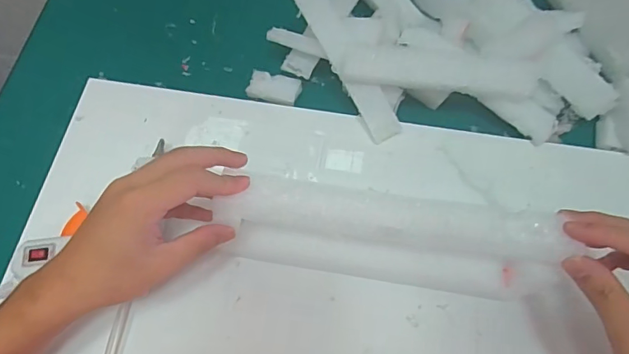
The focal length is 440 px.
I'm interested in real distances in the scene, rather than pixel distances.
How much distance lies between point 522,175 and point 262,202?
259 mm

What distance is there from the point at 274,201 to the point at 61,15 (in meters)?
0.37

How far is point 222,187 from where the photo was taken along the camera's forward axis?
29.5 centimetres

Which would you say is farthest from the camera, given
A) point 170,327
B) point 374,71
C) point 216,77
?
point 216,77

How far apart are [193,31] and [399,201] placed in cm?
32.7

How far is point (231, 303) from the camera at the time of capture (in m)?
0.35

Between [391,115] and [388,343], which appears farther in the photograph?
[391,115]

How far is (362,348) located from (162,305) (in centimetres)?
16.4

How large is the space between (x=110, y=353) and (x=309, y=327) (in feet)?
0.51

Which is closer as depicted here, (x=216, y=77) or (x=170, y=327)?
(x=170, y=327)

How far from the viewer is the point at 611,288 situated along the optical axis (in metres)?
0.28

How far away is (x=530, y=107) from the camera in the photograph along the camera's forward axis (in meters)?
0.45

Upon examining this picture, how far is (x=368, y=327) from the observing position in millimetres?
354

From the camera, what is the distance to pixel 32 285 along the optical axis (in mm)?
271

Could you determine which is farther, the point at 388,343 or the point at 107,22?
the point at 107,22

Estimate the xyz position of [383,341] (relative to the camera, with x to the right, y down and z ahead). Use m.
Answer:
(0.055, 0.132, 0.351)

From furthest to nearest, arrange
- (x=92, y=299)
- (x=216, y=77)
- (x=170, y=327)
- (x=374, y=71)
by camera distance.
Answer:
(x=216, y=77), (x=374, y=71), (x=170, y=327), (x=92, y=299)

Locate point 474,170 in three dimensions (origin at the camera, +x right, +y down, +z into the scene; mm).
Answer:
(148, -5, 429)

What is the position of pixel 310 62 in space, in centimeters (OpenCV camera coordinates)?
(-0.6, -11.5, 45.9)

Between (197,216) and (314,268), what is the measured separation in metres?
0.10

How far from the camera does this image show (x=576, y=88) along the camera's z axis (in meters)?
0.45

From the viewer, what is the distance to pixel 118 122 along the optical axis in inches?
16.73

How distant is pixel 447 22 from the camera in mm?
466
